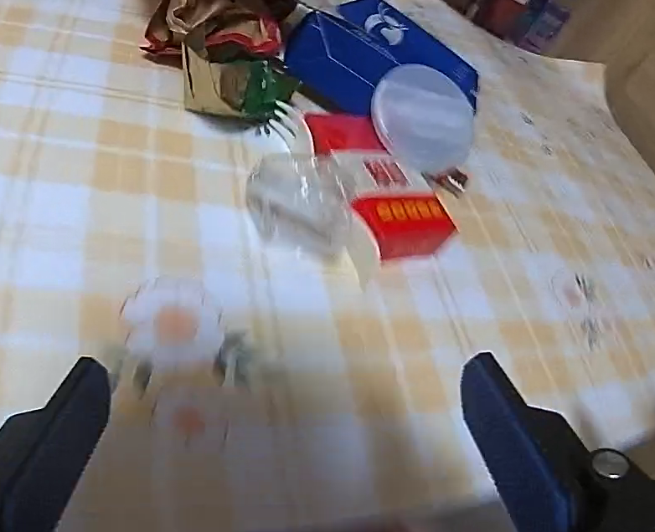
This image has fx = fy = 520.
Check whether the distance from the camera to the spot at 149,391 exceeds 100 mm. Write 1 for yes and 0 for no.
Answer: 1
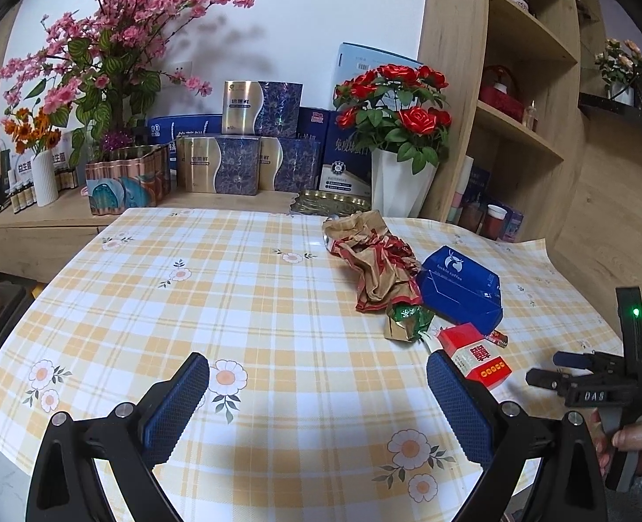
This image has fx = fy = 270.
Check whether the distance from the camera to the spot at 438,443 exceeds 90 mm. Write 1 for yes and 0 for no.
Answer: 1
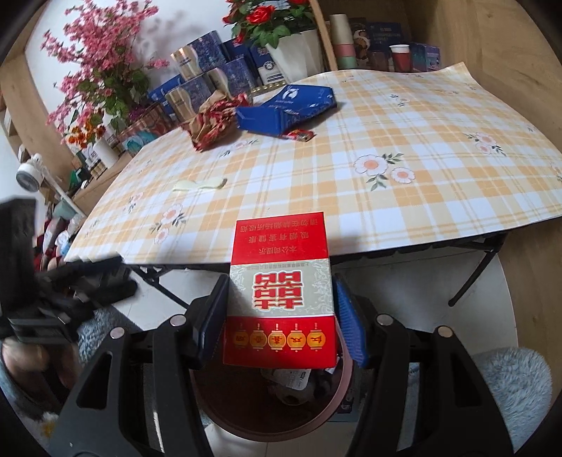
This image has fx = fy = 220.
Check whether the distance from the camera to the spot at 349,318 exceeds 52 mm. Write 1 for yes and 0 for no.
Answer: 1
